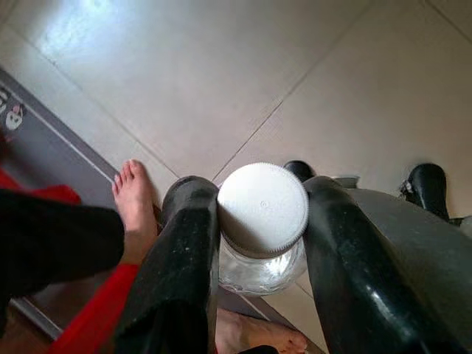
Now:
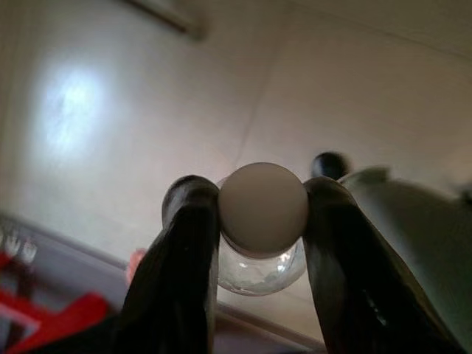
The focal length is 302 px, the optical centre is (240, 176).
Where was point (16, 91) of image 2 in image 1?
out of view
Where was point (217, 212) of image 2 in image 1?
on the gripper
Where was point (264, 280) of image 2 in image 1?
moved
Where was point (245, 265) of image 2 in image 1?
moved
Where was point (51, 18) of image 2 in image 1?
out of view
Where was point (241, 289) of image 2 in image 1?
moved
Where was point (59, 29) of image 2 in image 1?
out of view
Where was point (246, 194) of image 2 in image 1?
moved
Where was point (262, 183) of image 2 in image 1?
moved
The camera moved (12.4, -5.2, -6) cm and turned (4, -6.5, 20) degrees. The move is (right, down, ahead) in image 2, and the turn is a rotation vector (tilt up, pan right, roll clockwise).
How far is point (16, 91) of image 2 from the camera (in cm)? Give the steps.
Same point in image 1: out of view, so can't triangulate
Estimated depth ≈ 81.0 cm
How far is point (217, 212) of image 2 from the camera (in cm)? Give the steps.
Same point in image 1: it moves with the camera, so can't triangulate
Estimated depth ≈ 8.6 cm
